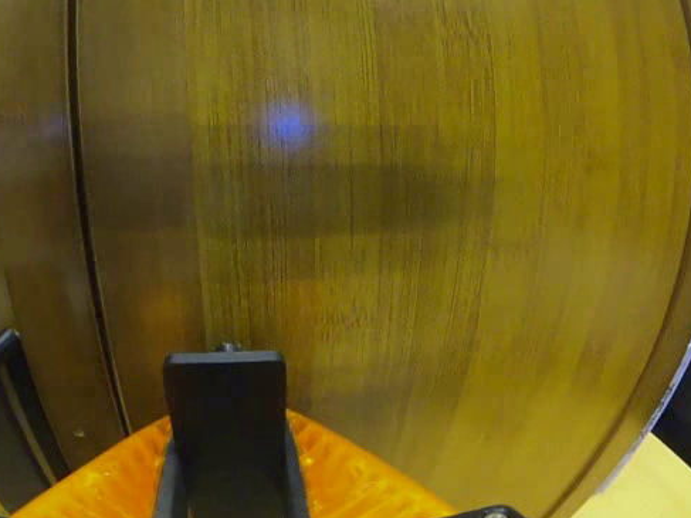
* **estimated depth of the point at [524, 75]:** 16cm.
* **distance from camera to the point at [426, 369]:** 20cm.
* **distance from the point at [524, 75] to the point at [397, 176]:** 7cm.
* **depth at the point at [257, 222]:** 15cm.
* **the point at [274, 24] distance from viewpoint:** 13cm.
* **measured depth of the point at [114, 190]:** 13cm.
